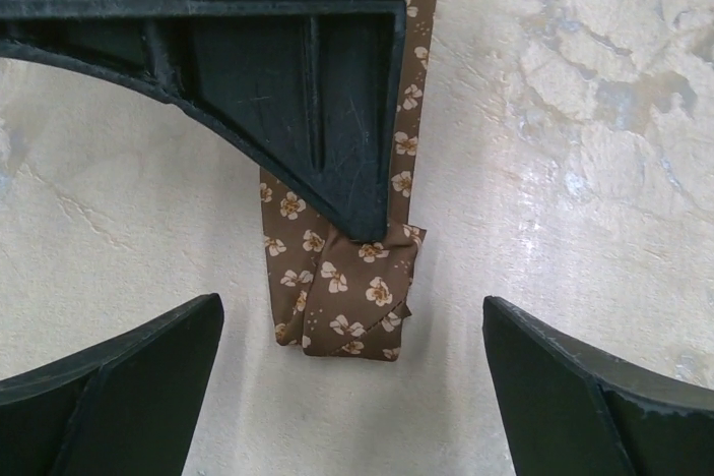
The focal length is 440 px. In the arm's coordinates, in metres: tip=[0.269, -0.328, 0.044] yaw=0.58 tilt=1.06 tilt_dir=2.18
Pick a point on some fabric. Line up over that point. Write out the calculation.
Fabric: pixel (340, 280)
Where the gripper would land: (352, 307)
Offset right in the image ~ -0.004 m
Offset up in the image ~ 0.010 m
Image right, in the arm's axes = (cos(yaw), sin(yaw)) = (cos(0.58), sin(0.58)) = (0.836, 0.548)
Image up, in the arm's axes = (-sin(yaw), cos(yaw)) = (-0.548, 0.836)
Move = offset right * image right + offset up * image up = -0.004 * (0.836, 0.548) + 0.010 * (-0.548, 0.836) = (-0.009, 0.006) m
Goal = tip + move = (0.269, -0.328) + (-0.009, 0.006) = (0.260, -0.322) m
Length of the move = sqrt((-0.009)**2 + 0.006**2) = 0.011 m
Lined up before the move (within 0.02 m)? 0.011 < 0.02, so yes
